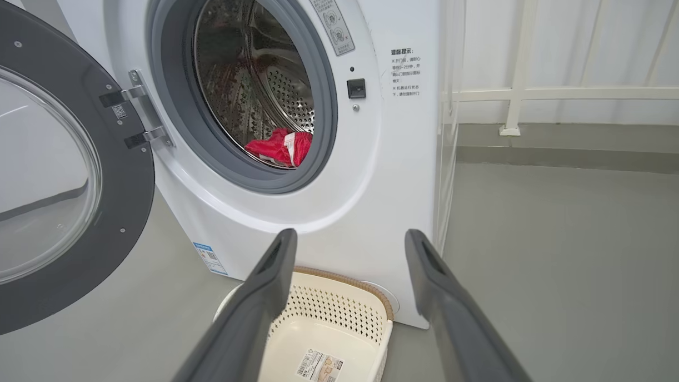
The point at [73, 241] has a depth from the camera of 17.0 inches.
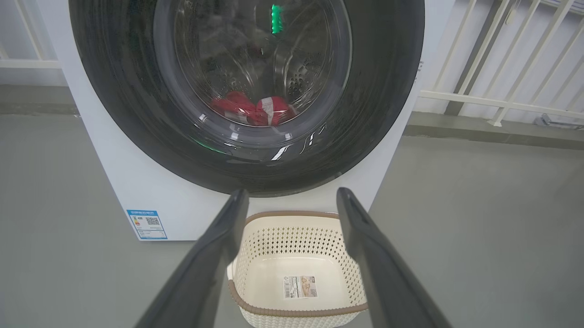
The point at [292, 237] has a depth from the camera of 23.9 inches.
